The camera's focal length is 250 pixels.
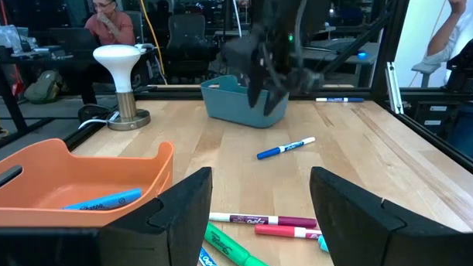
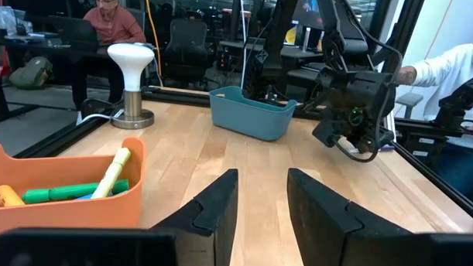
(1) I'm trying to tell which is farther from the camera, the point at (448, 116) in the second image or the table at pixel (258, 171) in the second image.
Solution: I think the point at (448, 116) in the second image.
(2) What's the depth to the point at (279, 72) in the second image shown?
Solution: About 71.7 cm from the camera.
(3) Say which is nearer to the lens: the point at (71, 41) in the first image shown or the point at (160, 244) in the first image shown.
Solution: That's the point at (160, 244) in the first image shown.
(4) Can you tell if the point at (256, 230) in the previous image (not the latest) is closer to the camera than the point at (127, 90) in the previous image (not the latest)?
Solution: Yes
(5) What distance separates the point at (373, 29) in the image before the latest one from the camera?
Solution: It's roughly 66.3 cm from the lens.
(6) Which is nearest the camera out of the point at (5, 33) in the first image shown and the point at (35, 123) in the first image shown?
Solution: The point at (5, 33) in the first image shown, I think.
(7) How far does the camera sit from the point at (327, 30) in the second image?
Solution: Roughly 49.2 cm from the viewpoint.
